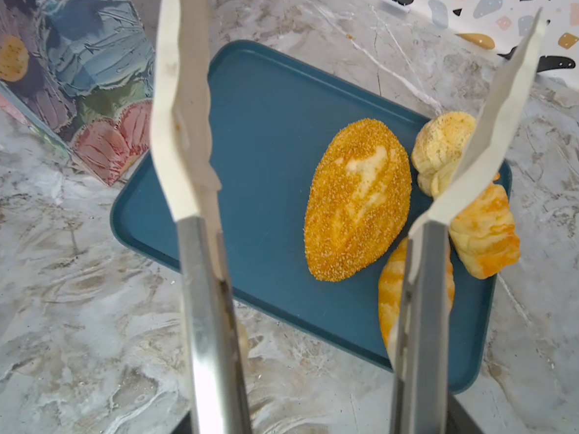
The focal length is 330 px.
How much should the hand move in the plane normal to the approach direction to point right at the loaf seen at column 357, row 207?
right 3.1 cm / down 4.6 cm
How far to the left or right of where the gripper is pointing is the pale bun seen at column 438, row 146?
right 11.9 cm
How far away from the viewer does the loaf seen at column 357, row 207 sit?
29.7 cm
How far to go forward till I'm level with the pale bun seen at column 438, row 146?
26.8 cm
